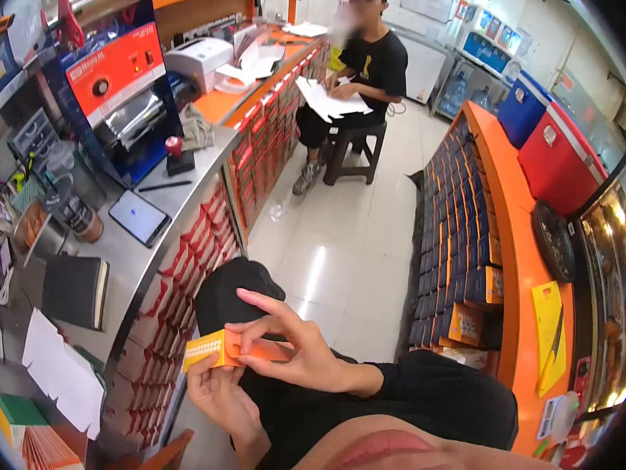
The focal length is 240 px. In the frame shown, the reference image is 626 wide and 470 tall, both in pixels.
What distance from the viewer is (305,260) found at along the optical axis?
1299 millimetres

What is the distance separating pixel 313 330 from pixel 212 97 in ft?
3.03

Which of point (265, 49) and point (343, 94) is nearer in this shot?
point (265, 49)

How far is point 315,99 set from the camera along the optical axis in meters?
0.91

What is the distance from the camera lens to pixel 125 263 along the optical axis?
0.35 m

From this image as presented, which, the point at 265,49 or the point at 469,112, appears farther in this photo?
the point at 469,112

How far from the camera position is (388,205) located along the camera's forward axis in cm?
160.3

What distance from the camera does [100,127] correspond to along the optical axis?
0.947 feet

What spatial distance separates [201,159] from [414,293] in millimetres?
1130

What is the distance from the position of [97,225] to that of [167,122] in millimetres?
289

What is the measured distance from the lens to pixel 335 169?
1493 millimetres

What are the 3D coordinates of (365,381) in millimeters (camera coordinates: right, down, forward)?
(75, 198, 275)

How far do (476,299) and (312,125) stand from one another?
3.520 ft

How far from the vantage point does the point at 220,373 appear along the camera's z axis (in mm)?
221

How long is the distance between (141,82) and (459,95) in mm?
3049

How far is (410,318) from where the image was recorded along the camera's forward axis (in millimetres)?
1082

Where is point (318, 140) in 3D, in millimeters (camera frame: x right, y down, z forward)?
(36, -505, 1212)

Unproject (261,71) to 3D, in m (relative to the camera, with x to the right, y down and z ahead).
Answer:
(-0.171, -0.573, 0.685)

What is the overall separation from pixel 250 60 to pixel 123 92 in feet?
2.43

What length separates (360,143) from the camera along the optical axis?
1.80m
